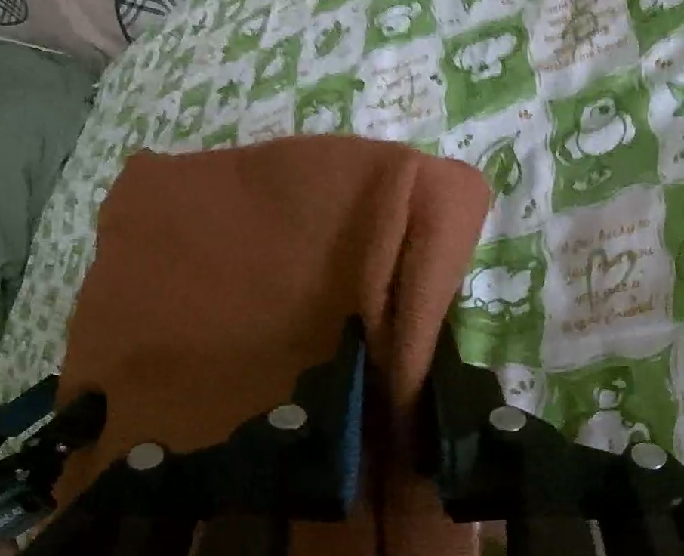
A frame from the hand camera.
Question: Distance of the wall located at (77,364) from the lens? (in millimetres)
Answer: The camera can't see the wall from here.

Question: Camera distance of the spot at pixel (278,57)? (in millimetres)
Answer: about 243 mm

Question: Where in the image do you see the orange garment, and how far from the camera (in millimetres)?
Answer: (262,257), 163 mm

